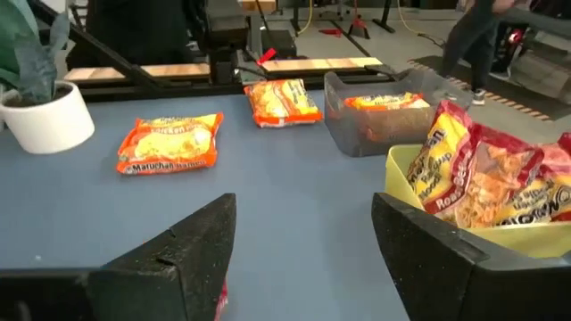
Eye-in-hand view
Input: Quick check: the packet located at 169,144 wider than 5.4 cm? Answer in JSON.
Output: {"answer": true}
Input: How do the yellow bin and the packet located at 169,144 compare, which is closer to the camera? Answer in JSON.
Output: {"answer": "yellow bin"}
